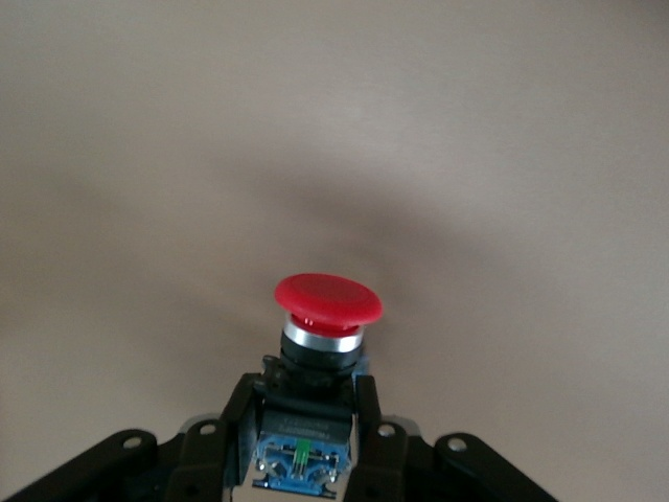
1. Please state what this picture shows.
The picture shows a red mushroom-shaped push button with a black and blue body positioned between two black gripper fingers, against a plain, light greyish-beige surface.
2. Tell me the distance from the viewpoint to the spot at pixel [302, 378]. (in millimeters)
Maybe 146 millimeters.
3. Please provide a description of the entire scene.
Two black gripper fingers extend from the bottom of the view, with a push button between them that has a rounded red top, a silver-coloured collar, and a black and blue lower body. The background is a plain, blurry, greyish-beige surface with soft shadows, and no other separate objects are plainly visible.
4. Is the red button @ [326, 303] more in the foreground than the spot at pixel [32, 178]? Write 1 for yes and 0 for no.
1
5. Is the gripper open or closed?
Closed around the push button.
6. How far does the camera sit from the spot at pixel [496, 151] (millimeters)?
That's 330 millimeters.
